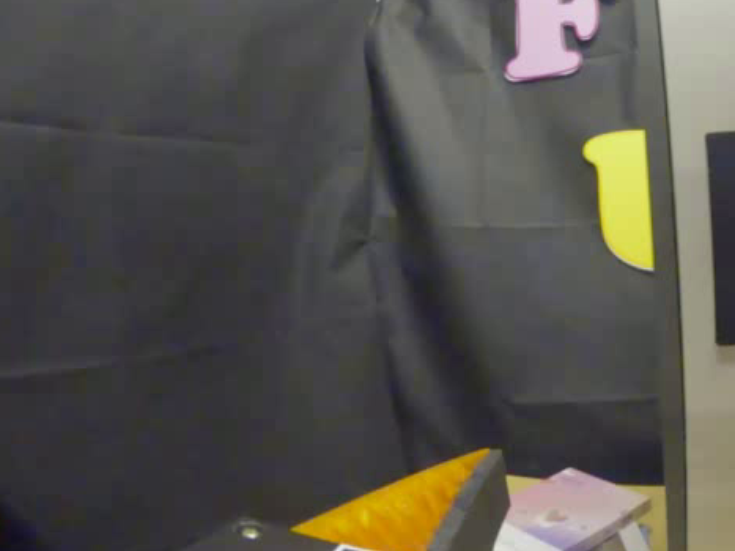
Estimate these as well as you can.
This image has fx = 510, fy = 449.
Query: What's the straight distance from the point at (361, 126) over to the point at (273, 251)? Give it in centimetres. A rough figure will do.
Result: 40
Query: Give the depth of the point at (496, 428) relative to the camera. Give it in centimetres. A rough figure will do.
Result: 104
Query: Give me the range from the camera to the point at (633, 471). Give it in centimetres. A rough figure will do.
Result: 87
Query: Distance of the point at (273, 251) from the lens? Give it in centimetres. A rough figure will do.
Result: 101
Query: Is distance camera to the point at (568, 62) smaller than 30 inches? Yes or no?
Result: No
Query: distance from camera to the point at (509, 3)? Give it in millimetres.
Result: 1015
